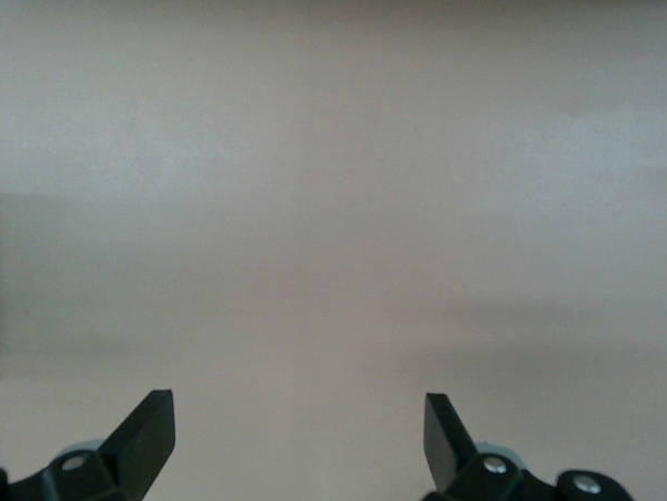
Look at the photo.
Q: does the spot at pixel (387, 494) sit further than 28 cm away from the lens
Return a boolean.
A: True
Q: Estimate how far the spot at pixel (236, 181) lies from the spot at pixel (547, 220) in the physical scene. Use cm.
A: Approx. 40.9 cm.
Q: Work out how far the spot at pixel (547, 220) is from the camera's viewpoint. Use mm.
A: Approx. 557 mm.
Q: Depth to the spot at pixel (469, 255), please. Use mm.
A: Approx. 561 mm.
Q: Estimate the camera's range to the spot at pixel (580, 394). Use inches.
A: Approx. 22.6 in.
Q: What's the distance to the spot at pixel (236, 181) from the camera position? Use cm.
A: Approx. 55.4 cm.
